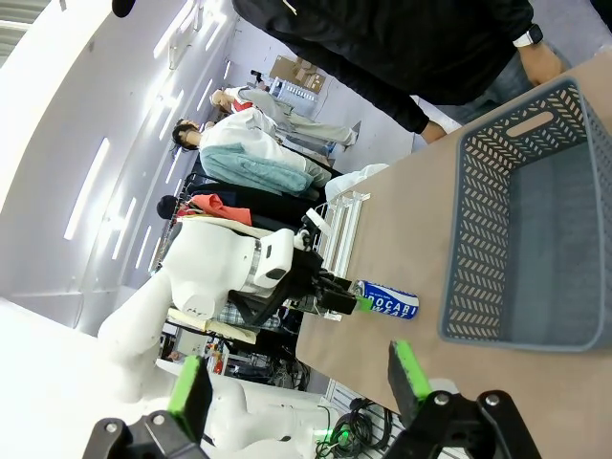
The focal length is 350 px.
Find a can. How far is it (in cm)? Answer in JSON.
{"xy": [389, 301], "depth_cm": 60.2}
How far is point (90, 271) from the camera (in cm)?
355.2
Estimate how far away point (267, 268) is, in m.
0.49
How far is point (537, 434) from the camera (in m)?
0.31
